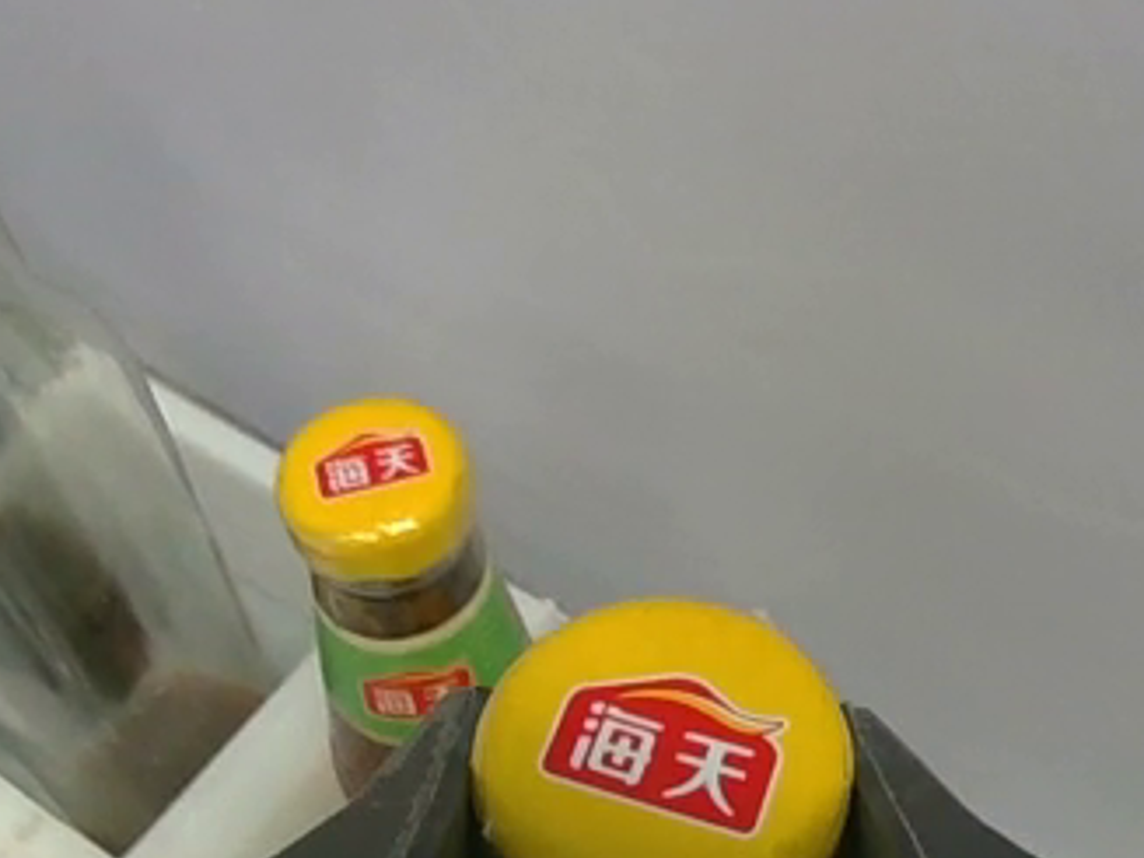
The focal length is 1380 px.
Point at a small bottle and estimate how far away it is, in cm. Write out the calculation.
Pixel: (418, 625)
Edges: (315, 605), (496, 567)
Apparent size = √((496 - 315)² + (605 - 567)²) = 185 px
Real size ≈ 3.4 cm
Depth = focal length × real size / apparent size = 1380 × 3.4 / 185 = 25.4 cm
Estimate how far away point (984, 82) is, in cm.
24.2
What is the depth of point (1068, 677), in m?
0.351
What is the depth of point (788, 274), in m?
0.306
